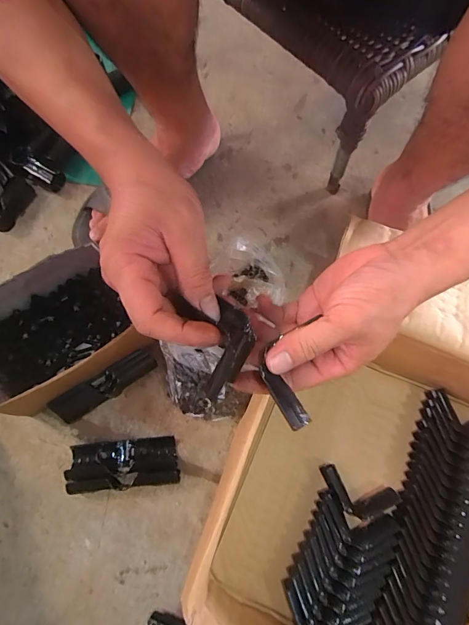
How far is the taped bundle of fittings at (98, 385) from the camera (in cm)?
47.9
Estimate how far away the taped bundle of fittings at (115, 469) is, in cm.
45.3
